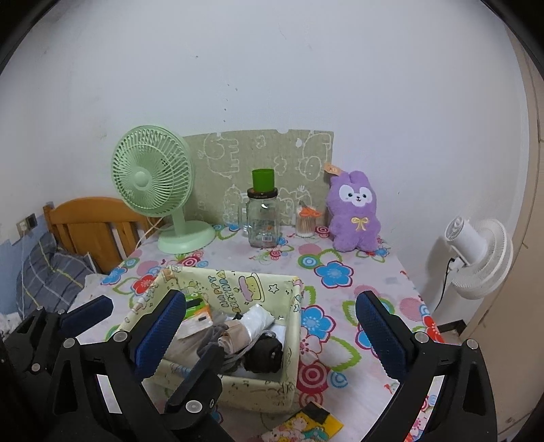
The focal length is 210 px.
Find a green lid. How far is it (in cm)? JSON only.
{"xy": [263, 177], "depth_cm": 45.2}
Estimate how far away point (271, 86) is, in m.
0.465
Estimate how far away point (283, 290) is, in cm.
26.7
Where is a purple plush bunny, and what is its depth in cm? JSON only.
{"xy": [354, 226], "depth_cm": 47.0}
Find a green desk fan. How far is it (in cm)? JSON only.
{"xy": [152, 168], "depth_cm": 35.9}
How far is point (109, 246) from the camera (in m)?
0.723
